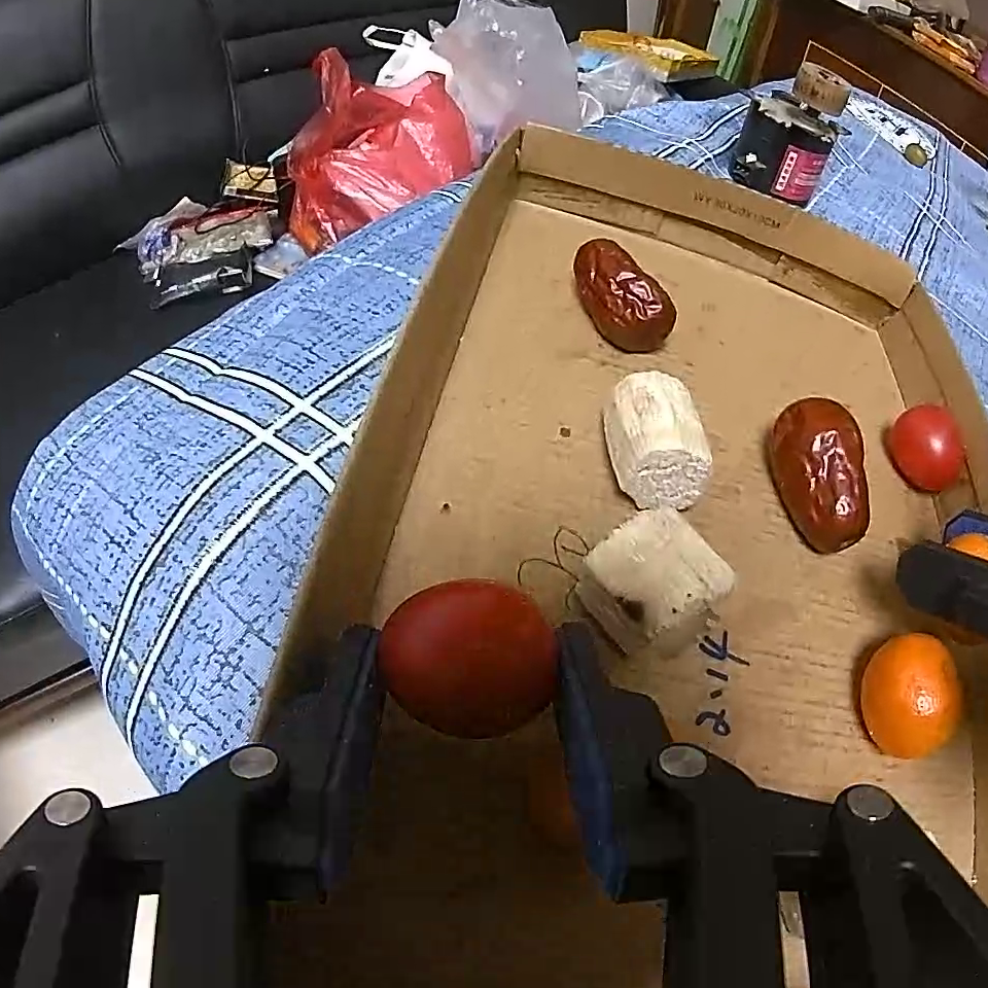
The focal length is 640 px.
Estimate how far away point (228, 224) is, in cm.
74.9
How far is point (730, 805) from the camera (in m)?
0.067
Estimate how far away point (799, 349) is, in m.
0.234
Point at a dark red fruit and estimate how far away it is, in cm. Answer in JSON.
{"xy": [469, 659], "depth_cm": 10.2}
